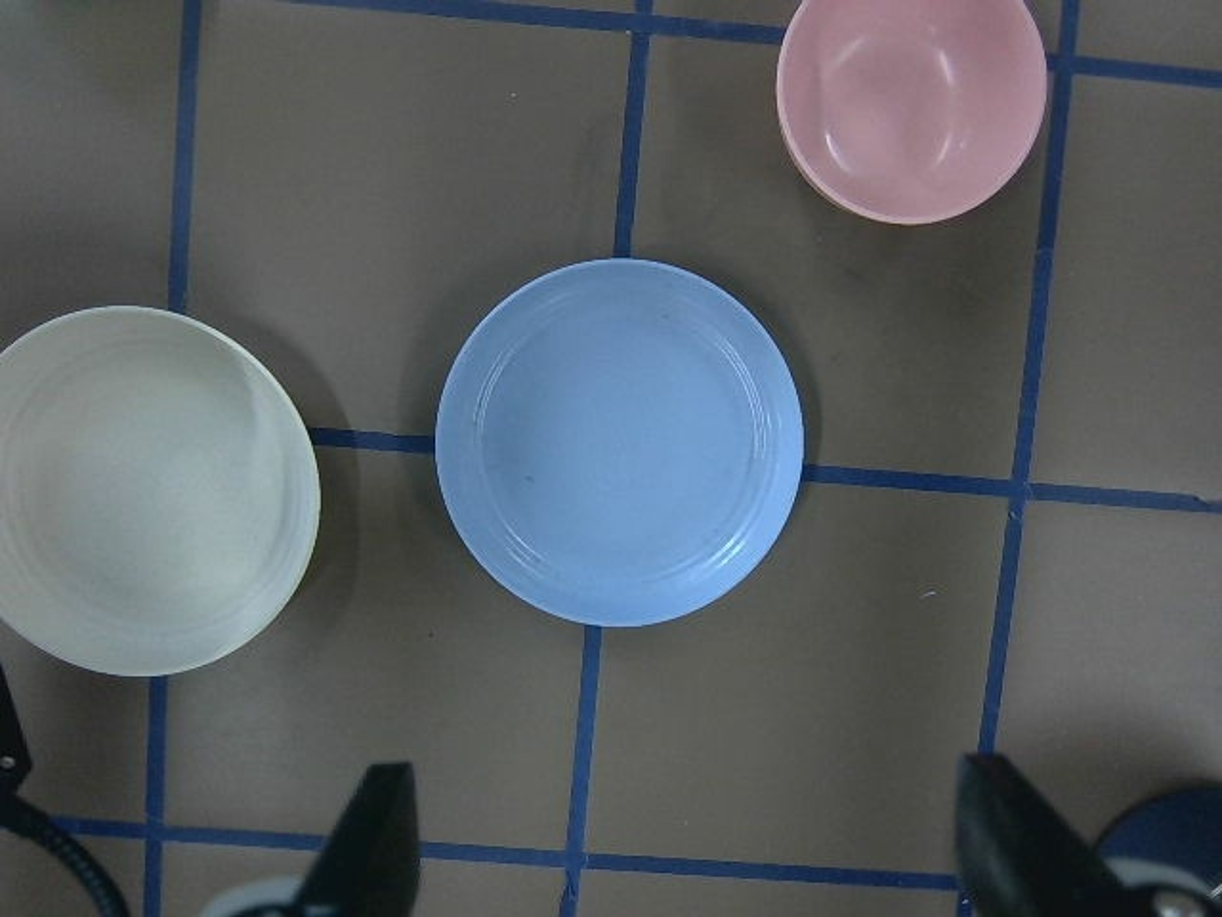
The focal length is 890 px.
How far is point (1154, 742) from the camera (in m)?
0.53
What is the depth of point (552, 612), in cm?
49.7
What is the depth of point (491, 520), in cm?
50.0
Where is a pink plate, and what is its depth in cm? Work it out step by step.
Position in the image: (909, 100)
Edges: (779, 111), (1043, 111)
Size in the image = 1043 − 779 = 264 px
Physical size ≈ 13.3 cm
Distance from the camera = focal length × physical size ÷ size in the image = 890 × 13.3 ÷ 264 = 44.8 cm
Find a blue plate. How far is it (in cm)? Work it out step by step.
Position in the image: (621, 415)
Edges: (436, 443), (802, 443)
Size in the image = 802 − 436 = 366 px
Physical size ≈ 20.2 cm
Distance from the camera = focal length × physical size ÷ size in the image = 890 × 20.2 ÷ 366 = 49.1 cm
